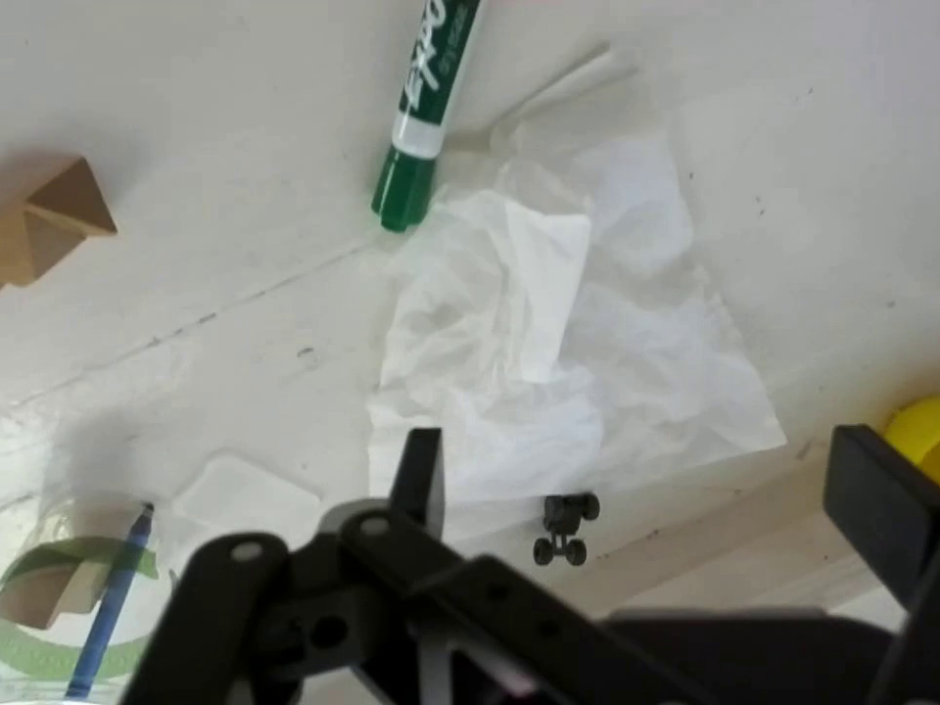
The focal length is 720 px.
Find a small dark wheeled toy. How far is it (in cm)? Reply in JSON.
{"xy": [566, 529], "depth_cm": 35.4}
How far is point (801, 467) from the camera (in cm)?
39.4
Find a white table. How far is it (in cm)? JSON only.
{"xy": [246, 127], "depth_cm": 23.1}
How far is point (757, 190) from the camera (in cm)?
29.2
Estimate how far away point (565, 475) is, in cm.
33.6
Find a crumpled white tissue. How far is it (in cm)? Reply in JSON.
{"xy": [549, 323], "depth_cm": 29.3}
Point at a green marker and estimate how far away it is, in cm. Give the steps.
Position in the image: (427, 109)
Edges: (397, 106), (446, 118)
Apparent size = √((446 - 397)² + (118 - 106)²) = 50 px
Real size ≈ 1.6 cm
Distance = focal length × real size / apparent size = 720 × 1.6 / 50 = 23.0 cm
